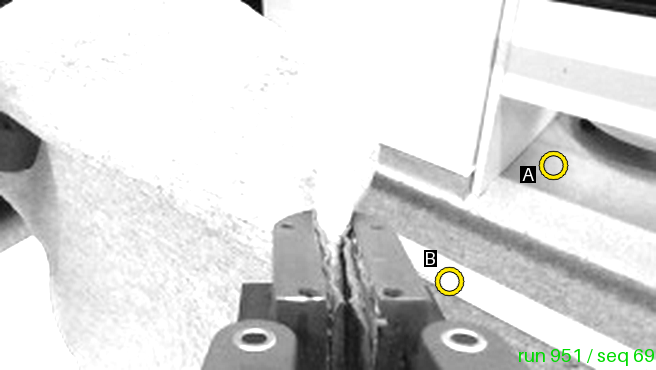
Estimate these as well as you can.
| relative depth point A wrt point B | 367 millimetres |
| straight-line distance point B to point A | 604 millimetres |
